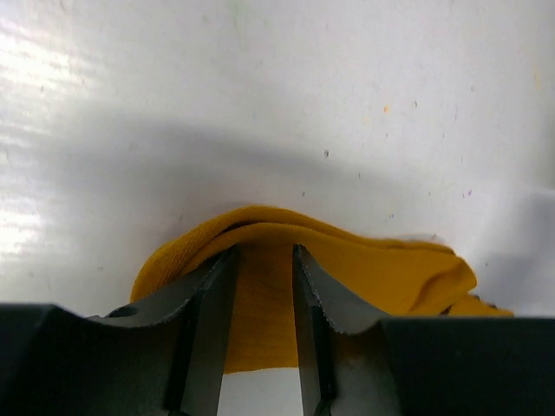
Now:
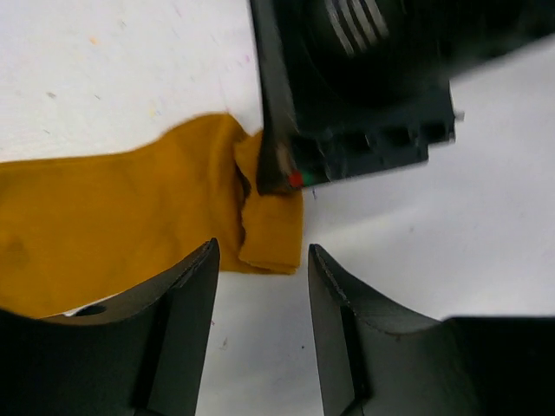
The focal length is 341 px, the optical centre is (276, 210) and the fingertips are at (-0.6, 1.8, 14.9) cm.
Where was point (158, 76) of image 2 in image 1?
[410, 176]
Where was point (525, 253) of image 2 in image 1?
out of view
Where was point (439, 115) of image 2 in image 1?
out of view
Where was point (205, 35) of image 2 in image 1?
[459, 152]
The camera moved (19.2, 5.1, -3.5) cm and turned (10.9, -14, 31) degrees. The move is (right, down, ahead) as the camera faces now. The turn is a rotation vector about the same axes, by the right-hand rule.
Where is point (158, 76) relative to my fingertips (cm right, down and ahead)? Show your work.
In image 1: (410, 176)
Lens distortion: small
With the camera's turn undone = (410, 176) rotated by (-10.9, 14, -31) degrees = (485, 143)
Shift in x = 485 - 158 = 327 px
Pixels from centre = 485 - 276 = 209 px
Depth = (focal length * move right - pixels from centre * move ahead) / shift = (341 * 19.2 - 209 * (-3.5)) / 327 = (6547.2 - (-731.5)) / 327 = 7278.7 / 327 = 22.3 cm
Right of the camera = (x - centre x) * depth / focal length = (158 - 276) * 22.3 / 341 = -7.7 cm
Down from the camera = (y - centre y) * depth / focal length = (76 - 210) * 22.3 / 341 = -8.8 cm
From the fingertips = (right, down, depth) - fingertips = (-7.7, -8.8, 22.3) - (-0.6, 1.8, 14.9) = (-7.1, -10.6, 7.4) cm
If I closed now, would that point be between the fingertips? no
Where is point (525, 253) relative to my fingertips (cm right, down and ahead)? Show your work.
In image 1: out of view, so can't triangulate
Depth by eye ≈ 26.3 cm
Right of the camera ≈ 19.6 cm
Down from the camera ≈ 3.4 cm
From the fingertips = (right, down, depth) - fingertips = (19.6, 3.4, 26.3) - (-0.6, 1.8, 14.9) = (20.2, 1.6, 11.4) cm
If I closed now, would that point be between the fingertips? no
